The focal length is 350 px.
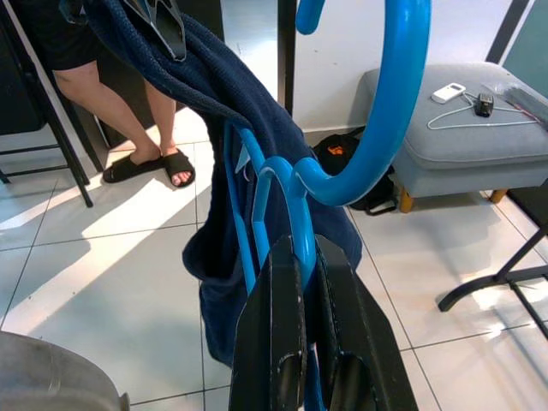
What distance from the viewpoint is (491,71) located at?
3.811 ft

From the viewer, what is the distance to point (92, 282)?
0.984m

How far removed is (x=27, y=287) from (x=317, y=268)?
1.180 metres

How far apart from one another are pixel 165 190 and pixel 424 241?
892 millimetres

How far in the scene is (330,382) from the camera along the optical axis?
66 mm

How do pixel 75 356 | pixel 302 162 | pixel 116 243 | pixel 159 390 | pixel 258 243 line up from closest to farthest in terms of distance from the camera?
pixel 302 162
pixel 258 243
pixel 75 356
pixel 159 390
pixel 116 243

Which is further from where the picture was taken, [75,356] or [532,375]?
[532,375]

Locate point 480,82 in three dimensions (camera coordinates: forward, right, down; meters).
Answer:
(1.117, 0.668, -0.381)

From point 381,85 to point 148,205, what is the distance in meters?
1.214

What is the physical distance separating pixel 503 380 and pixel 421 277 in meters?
0.295

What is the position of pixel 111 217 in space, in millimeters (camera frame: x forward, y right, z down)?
(1156, -544, 58)

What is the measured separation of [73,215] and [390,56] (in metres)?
1.322

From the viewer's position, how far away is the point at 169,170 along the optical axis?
4.277ft

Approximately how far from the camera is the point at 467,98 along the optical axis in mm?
1051

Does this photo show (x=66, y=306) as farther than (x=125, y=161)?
No

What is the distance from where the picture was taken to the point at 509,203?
1164mm

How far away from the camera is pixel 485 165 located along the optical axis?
0.978 meters

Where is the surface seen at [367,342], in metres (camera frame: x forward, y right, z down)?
(0.065, 0.018, 0.027)

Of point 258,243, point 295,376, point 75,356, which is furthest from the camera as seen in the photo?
point 75,356

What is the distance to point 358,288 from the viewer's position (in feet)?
0.256

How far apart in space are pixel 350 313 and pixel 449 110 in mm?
1113

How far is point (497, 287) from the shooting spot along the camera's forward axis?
933 millimetres
